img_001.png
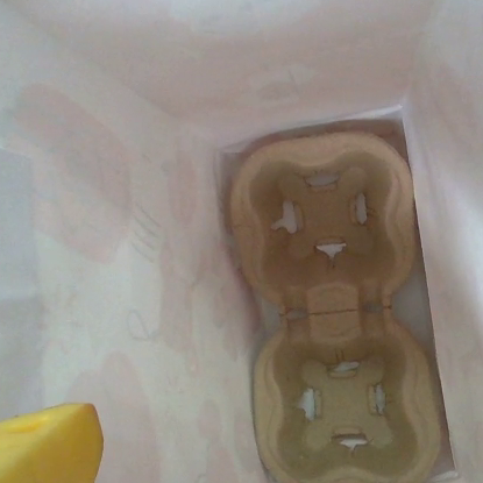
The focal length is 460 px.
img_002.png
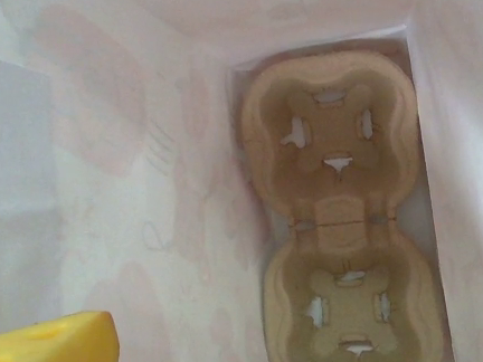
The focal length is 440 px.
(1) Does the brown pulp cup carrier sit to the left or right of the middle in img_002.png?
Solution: right
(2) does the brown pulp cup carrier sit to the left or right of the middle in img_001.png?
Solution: right
